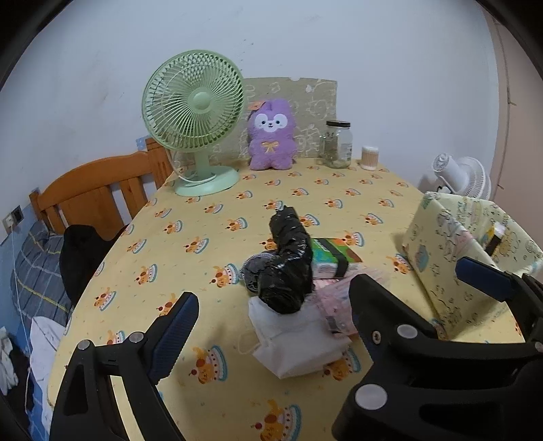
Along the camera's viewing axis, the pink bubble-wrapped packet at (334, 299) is eighteen centimetres out.
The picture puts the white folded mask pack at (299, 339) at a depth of sixteen centimetres.
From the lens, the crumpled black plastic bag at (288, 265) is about seventeen centimetres away.
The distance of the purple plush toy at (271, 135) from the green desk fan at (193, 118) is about twenty-five centimetres.
